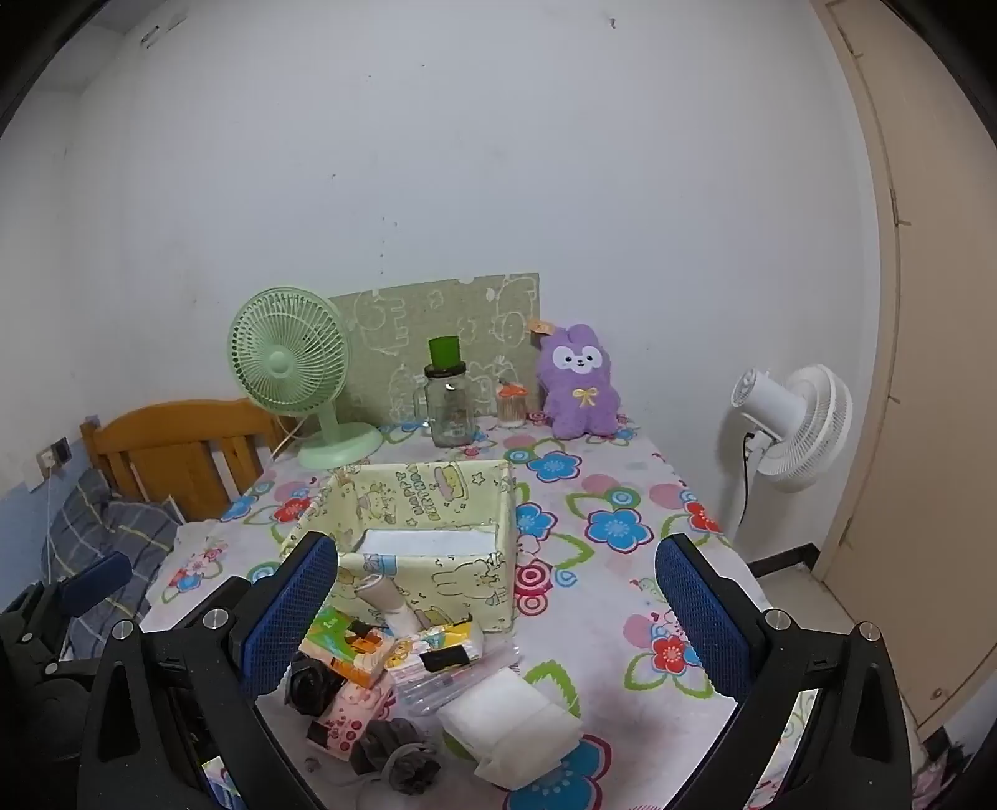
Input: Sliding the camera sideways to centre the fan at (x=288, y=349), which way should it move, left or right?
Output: left
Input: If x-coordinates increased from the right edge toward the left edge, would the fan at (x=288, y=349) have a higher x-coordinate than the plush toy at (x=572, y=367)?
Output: yes
